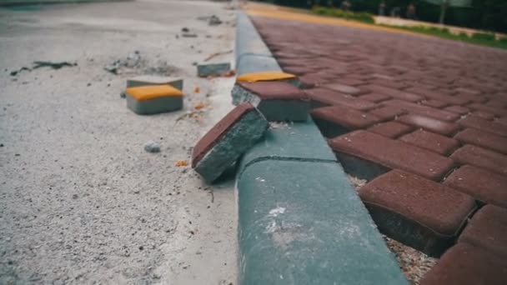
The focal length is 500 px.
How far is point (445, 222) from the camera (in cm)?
56.3
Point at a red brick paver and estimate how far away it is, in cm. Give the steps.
Location: (417, 210)
Edge pixels: (359, 190), (462, 226)
Apparent span = √((462 − 359)² + (226 − 190)²) = 109 px
Actual span ≈ 12.8 cm
Distance = focal length × actual span / apparent span = 500 × 12.8 / 109 = 58.7 cm
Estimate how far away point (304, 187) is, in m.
0.589
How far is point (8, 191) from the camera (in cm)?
64.8
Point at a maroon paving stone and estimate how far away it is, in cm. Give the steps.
Location: (389, 154)
Edge pixels: (328, 142), (450, 167)
Apparent span = √((450 − 328)² + (167 − 142)²) = 125 px
Actual span ≈ 18.2 cm
Distance = focal length × actual span / apparent span = 500 × 18.2 / 125 = 72.8 cm
